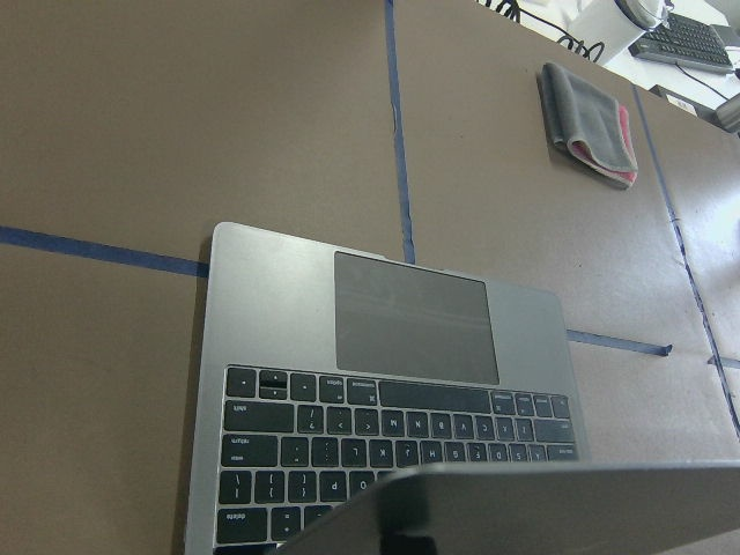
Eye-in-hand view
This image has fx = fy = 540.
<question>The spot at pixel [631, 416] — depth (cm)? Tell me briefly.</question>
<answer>48 cm from the camera.</answer>
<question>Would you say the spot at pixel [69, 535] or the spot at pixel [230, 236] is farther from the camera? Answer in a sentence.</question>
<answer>I think the spot at pixel [230, 236].</answer>
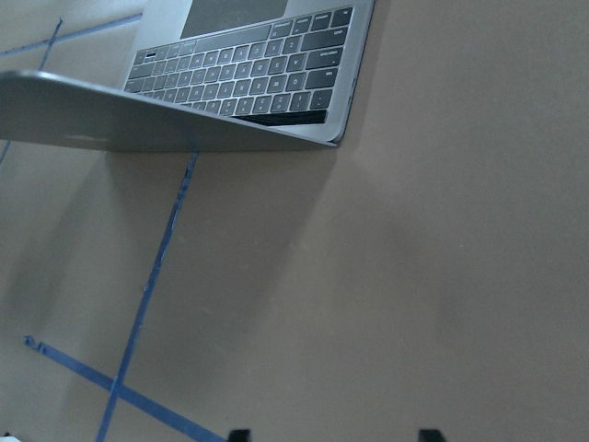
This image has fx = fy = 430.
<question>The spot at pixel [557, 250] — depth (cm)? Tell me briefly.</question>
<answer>22 cm from the camera.</answer>
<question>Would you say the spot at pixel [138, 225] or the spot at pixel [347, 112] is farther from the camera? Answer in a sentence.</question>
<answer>I think the spot at pixel [138, 225].</answer>
